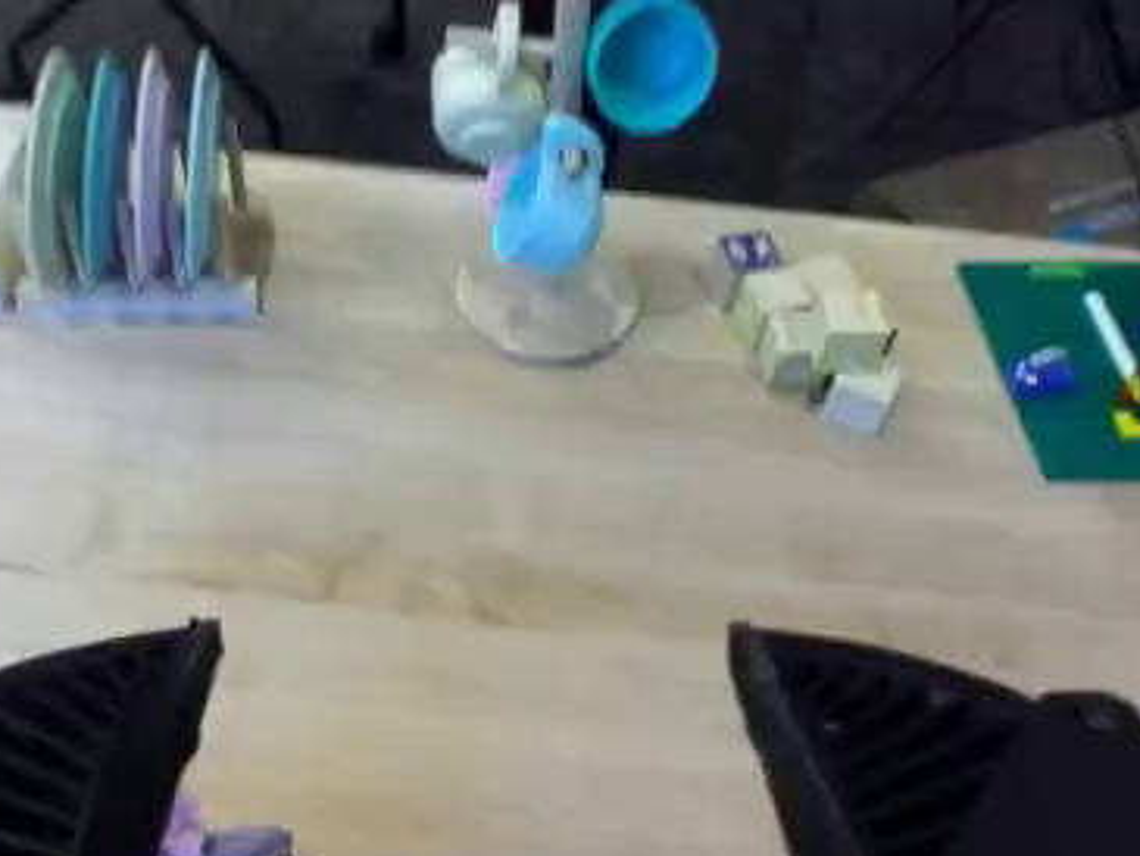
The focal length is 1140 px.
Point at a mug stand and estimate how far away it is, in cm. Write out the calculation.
Pixel: (557, 317)
Edge pixels: (460, 310), (638, 310)
Apparent size = 638 - 460 = 178 px
Real size: about 9.8 cm
Depth = focal length * real size / apparent size = 1140 * 9.8 / 178 = 62.8 cm
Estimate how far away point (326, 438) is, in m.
0.58
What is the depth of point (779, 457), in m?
0.58
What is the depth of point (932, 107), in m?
2.22
